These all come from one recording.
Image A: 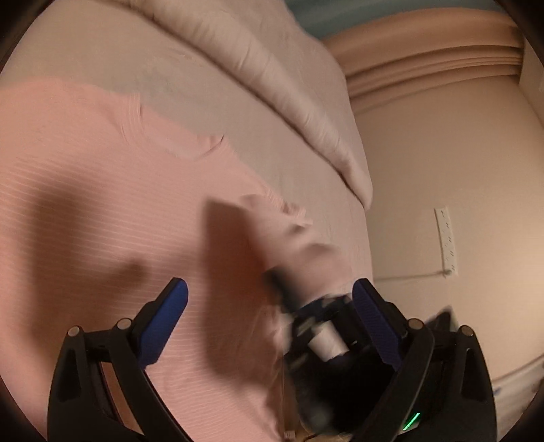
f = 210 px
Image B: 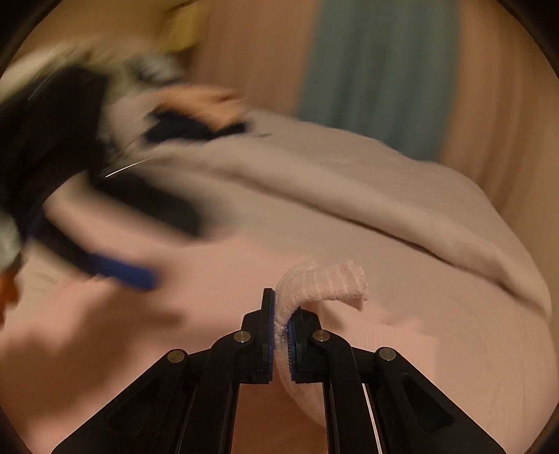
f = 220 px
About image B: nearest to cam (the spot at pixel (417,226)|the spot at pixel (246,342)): spot at pixel (246,342)
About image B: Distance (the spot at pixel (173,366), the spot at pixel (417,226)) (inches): 18
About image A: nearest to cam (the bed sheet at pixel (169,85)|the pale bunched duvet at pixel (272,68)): bed sheet
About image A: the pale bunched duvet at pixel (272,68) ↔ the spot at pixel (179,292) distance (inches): 14
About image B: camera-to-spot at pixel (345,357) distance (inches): 3
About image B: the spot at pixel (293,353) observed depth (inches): 3
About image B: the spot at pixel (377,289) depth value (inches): 12
